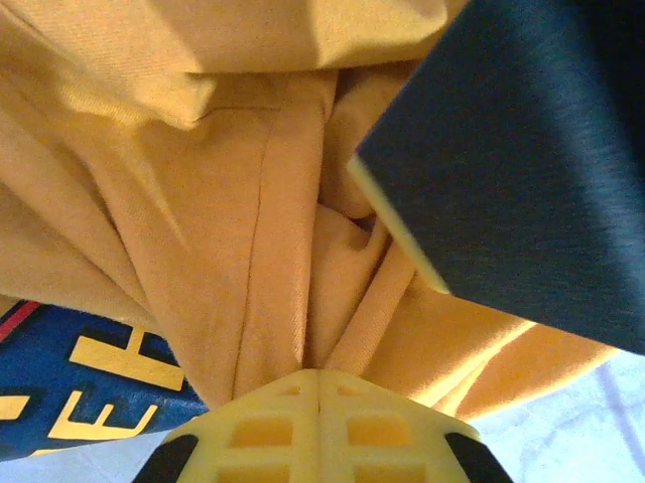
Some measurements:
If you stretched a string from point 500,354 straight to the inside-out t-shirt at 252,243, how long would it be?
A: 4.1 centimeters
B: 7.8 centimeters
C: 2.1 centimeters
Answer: B
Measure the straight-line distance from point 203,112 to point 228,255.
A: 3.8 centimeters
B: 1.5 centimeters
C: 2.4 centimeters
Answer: A
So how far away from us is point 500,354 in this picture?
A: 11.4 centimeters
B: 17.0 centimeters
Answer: A
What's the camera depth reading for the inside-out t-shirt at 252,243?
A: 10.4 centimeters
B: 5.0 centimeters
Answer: A
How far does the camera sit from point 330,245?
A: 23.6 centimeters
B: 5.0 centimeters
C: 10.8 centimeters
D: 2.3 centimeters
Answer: C
